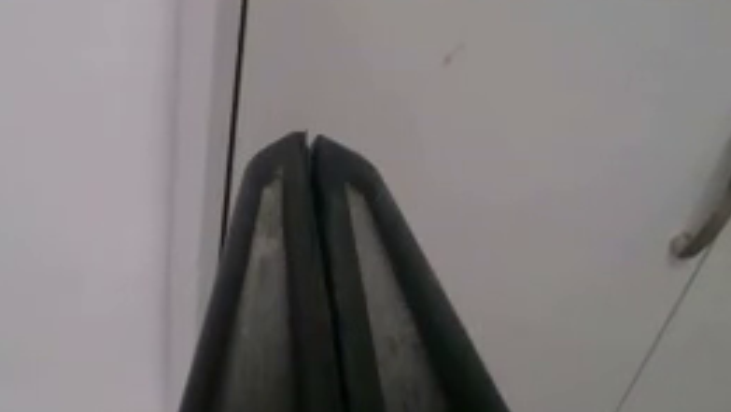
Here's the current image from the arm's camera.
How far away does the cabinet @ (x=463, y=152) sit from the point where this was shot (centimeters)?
36.3

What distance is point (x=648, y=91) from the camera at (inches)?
14.4

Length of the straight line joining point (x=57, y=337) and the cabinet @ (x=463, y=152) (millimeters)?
461

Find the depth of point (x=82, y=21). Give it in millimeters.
542

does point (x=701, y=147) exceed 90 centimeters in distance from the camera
Nope

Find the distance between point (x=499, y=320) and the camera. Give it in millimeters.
435

